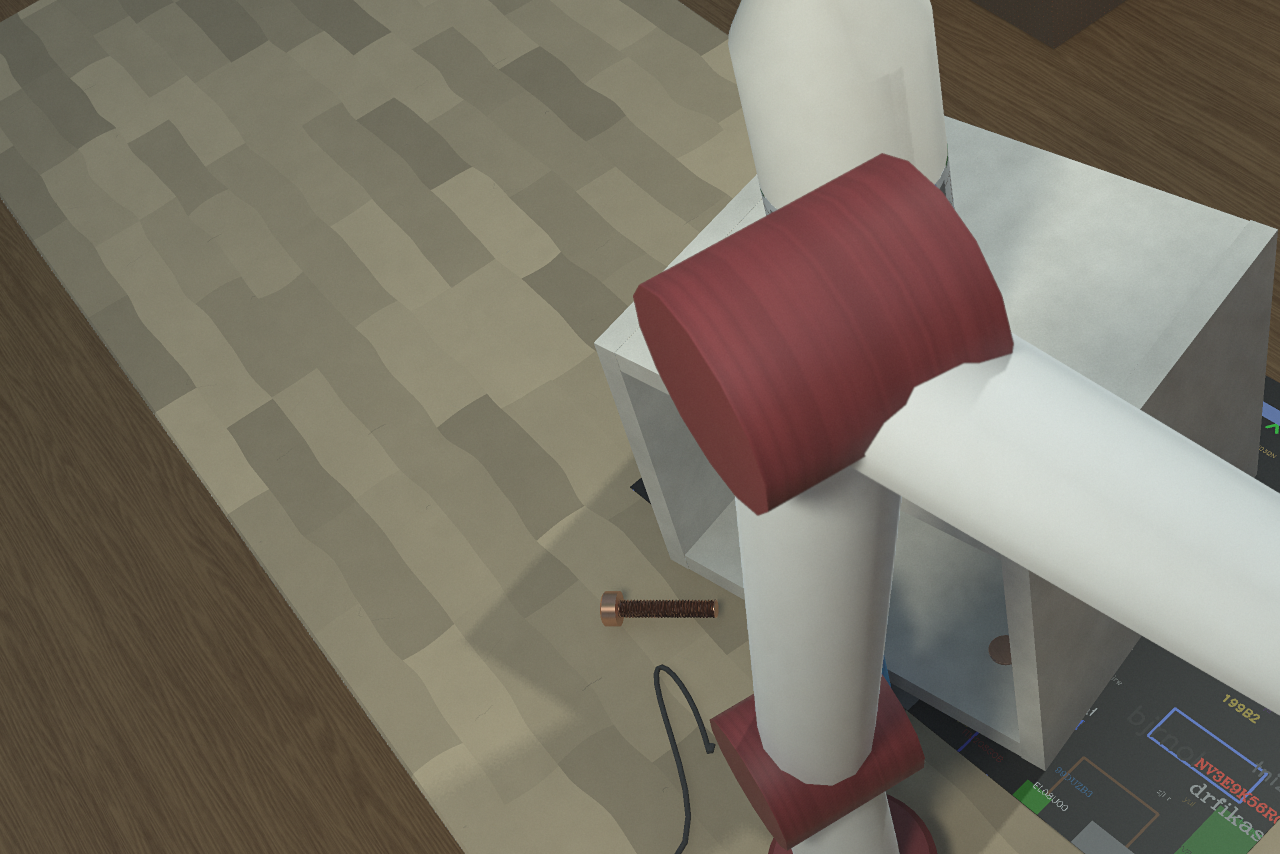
Which sits in front relative to the camera, point (280, 182) or the coin seen at (1000, 650)?
a: point (280, 182)
b: the coin seen at (1000, 650)
b
Given the bolt seen at (651, 608) and point (831, 270), return the one closer to the camera.
a: point (831, 270)
b: the bolt seen at (651, 608)
a
Estimate how far the coin seen at (1000, 650) lies from point (849, 196) in the physical scene.
a: 61.6 cm
b: 32.8 cm
a
Camera-to-point (1127, 722) range?
a: 47.3 cm
b: 99.7 cm
b
camera to point (607, 600) distance pls
a: 57.4 cm
b: 110.5 cm
b
Range to point (849, 196)?
a: 293.1 cm
b: 85.4 cm
c: 46.1 cm
d: 158.2 cm
c
Point (1062, 599) is how far from the camera?
a: 53.7 cm
b: 89.2 cm
b
how far away is the bolt seen at (651, 608) from point (607, 600)
a: 5.8 cm
b: 2.9 cm
b
